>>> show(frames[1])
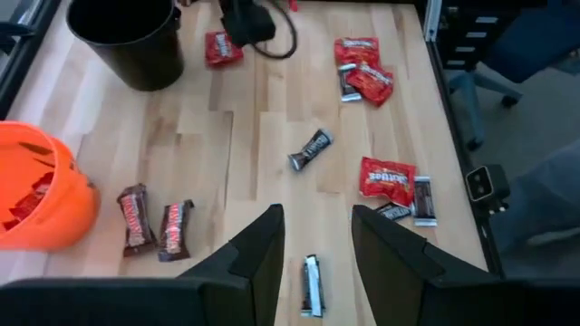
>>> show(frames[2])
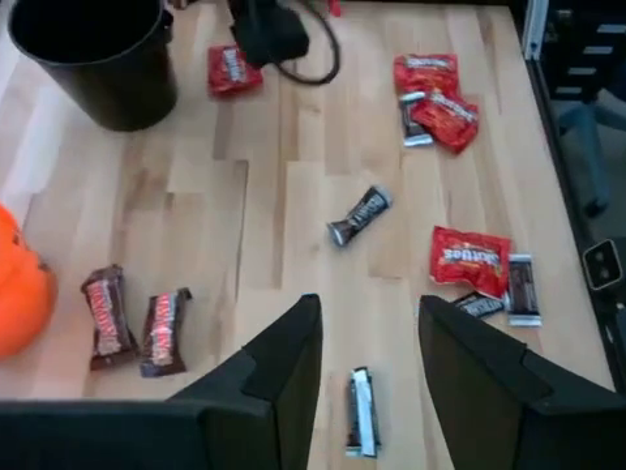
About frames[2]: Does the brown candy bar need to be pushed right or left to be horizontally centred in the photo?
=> right
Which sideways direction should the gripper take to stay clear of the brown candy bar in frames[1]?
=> right
